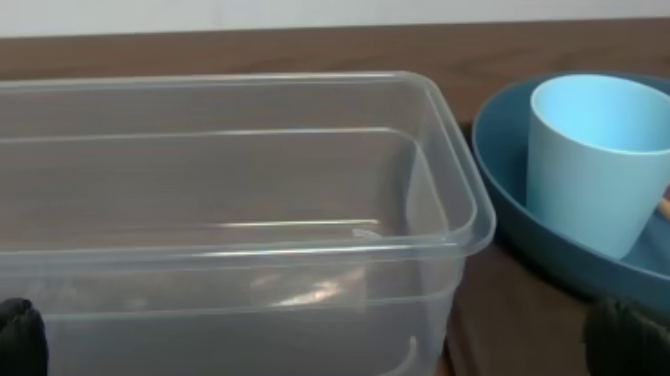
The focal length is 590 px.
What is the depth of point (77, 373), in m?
0.241
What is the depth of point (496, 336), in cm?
28.3
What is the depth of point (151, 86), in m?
0.309
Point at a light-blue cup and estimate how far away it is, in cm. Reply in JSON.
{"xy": [612, 128], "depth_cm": 32.3}
